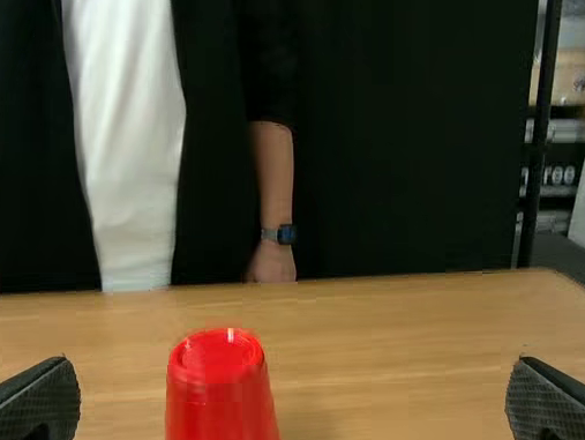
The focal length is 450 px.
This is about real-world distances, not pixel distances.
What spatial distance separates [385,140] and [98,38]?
0.598 m

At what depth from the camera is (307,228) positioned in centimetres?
96.5

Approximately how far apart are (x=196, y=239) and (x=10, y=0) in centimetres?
39.8

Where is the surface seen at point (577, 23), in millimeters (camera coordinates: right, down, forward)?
(1486, -1024, 2312)

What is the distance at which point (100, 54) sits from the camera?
0.594 m

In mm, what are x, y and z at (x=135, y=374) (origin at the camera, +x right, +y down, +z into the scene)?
(-161, 159, 457)

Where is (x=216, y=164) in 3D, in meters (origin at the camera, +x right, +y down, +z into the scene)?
(-0.114, -0.083, 0.670)

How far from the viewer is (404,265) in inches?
41.67

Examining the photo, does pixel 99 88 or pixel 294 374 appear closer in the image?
pixel 294 374

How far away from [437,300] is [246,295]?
0.855ft

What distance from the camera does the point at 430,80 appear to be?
3.144ft

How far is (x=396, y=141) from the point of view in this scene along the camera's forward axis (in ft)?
3.187

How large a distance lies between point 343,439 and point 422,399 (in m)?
0.092

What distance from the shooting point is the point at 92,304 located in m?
0.606

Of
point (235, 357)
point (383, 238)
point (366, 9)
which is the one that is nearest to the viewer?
point (235, 357)

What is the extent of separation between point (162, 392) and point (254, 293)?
0.222 meters

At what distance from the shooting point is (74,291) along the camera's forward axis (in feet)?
2.210

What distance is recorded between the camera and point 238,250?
708 mm

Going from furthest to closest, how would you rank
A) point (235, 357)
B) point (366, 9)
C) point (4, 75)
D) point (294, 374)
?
point (366, 9)
point (4, 75)
point (294, 374)
point (235, 357)

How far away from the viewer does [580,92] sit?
2.424 meters

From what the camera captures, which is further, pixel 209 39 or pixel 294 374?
pixel 209 39

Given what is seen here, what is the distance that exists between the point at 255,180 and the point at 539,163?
789 millimetres
